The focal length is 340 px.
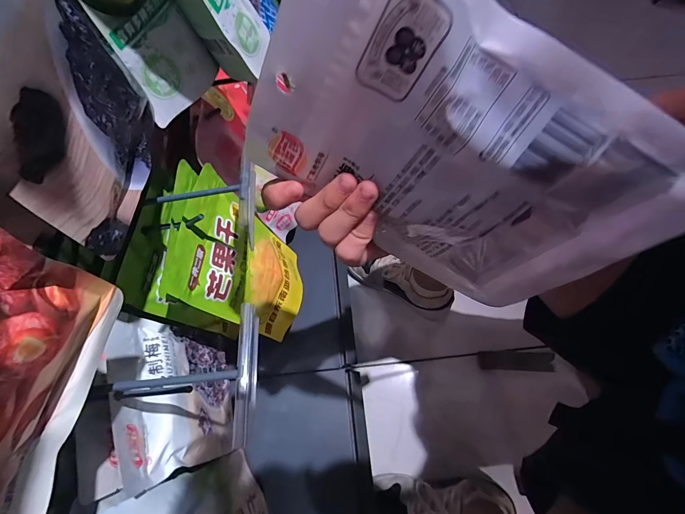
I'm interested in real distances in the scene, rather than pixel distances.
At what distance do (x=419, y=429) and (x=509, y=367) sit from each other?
8.56 inches

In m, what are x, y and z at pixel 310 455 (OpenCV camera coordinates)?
(-0.050, 0.309, 0.521)

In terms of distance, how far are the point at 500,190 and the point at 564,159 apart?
0.096ft

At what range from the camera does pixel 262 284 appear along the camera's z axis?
0.452 m

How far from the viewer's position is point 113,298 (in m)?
0.222

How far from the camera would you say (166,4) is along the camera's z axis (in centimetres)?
28.7

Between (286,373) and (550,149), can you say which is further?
(286,373)

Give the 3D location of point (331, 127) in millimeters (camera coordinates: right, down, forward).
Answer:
(-6, -70, 182)

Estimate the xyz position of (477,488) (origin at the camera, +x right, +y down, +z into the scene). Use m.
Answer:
(0.225, 0.385, 0.557)

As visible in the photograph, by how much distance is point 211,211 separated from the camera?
1.291ft

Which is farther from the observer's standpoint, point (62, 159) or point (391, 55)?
point (62, 159)

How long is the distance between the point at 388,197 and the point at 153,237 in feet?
0.932

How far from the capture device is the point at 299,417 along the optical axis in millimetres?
543

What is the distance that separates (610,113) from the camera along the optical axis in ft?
0.453

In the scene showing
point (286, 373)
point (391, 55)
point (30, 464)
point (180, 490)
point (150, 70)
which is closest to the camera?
point (391, 55)

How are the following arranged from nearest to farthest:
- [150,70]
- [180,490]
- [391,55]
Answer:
1. [391,55]
2. [150,70]
3. [180,490]

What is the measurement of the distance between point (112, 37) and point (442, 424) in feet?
2.524

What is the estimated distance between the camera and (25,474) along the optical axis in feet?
0.568

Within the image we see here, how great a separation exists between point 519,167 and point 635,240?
86mm

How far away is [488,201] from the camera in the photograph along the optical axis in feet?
0.575

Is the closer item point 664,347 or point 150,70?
point 150,70

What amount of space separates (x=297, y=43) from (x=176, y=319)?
0.357 meters

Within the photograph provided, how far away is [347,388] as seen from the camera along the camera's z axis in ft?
1.854
